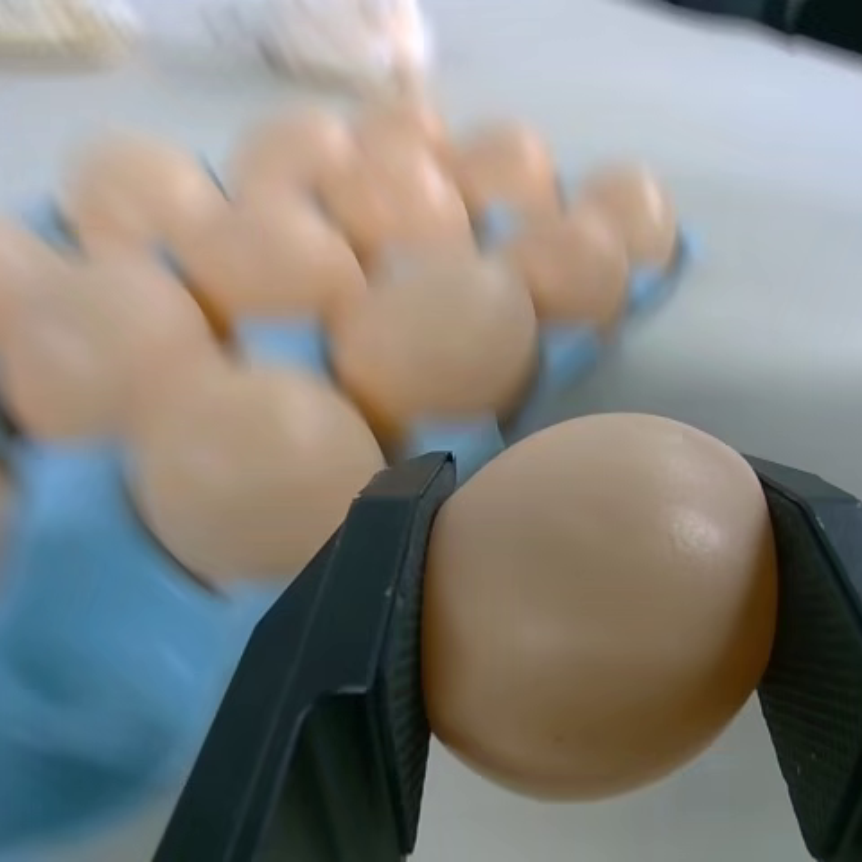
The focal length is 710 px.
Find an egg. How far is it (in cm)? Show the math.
Location: (600, 582)
Edges: (424, 607), (774, 607)
Span in pixels = 774 - 424 = 350 px
True span ≈ 3.9 cm
Distance = focal length · true span / span in pixels = 710 · 3.9 / 350 = 7.9 cm
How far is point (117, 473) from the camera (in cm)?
12.2
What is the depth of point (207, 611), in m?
0.115
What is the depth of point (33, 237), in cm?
15.5
